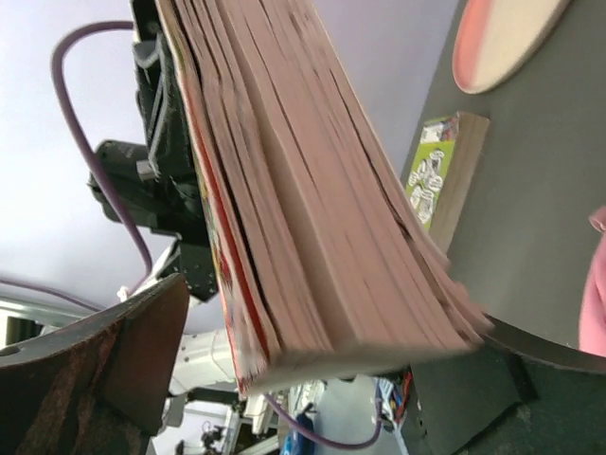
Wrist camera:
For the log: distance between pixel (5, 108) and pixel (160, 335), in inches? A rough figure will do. The distance is about 29 in.
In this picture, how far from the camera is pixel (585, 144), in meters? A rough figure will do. It's 0.28 m away.
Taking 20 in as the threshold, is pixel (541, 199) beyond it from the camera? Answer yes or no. No.
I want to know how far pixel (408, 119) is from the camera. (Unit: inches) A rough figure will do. It's roughly 27 in from the lens.
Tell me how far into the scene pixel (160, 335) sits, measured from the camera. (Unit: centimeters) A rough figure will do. Maybe 12 cm.
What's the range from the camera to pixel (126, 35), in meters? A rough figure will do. Depth: 0.59 m.
